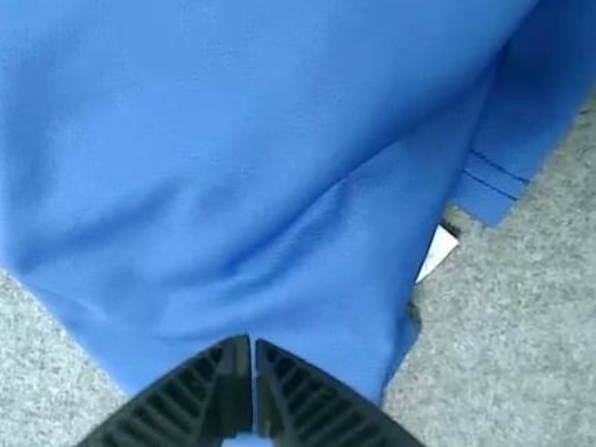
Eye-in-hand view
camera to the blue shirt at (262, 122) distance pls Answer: I'd say 187 mm.
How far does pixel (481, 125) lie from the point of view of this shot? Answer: I'd say 213 mm.
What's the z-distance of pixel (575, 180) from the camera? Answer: The camera is 220 mm from pixel (575, 180).
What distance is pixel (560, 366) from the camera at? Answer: 230 mm.
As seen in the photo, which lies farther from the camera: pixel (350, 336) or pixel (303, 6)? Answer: Pixel (350, 336), I'd say.
